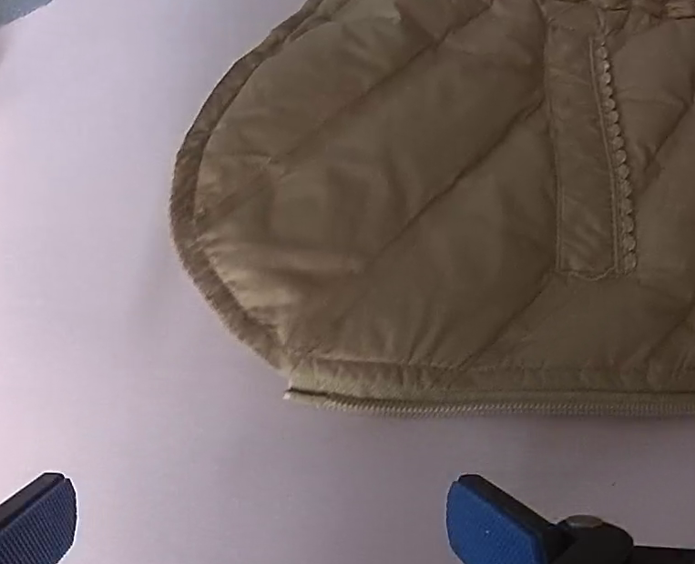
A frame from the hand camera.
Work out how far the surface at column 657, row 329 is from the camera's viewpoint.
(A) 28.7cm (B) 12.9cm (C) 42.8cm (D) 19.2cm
D

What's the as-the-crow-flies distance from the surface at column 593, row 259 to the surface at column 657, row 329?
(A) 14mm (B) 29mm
B

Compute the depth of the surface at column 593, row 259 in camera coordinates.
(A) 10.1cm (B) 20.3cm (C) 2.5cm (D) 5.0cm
B

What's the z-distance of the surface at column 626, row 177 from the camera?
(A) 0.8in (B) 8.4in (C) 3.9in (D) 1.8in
B

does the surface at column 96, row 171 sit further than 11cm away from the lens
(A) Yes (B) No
A

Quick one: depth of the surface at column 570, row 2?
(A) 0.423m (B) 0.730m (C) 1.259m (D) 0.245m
D

